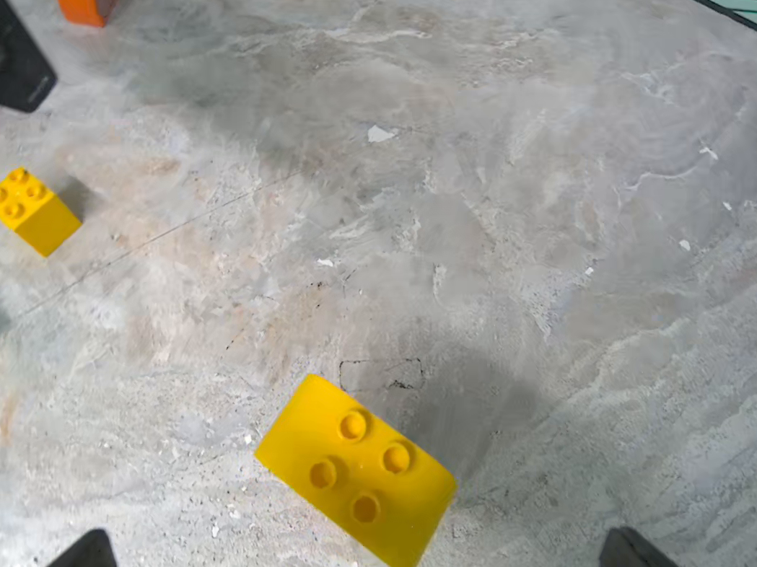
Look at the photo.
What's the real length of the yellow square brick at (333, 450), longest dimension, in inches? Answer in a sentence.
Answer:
Measured along its longest side, the yellow square brick at (333, 450) is about 2.3 inches.
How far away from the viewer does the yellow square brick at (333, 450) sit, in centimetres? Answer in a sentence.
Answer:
In this image, the depth of the yellow square brick at (333, 450) is roughly 15.4 centimetres.
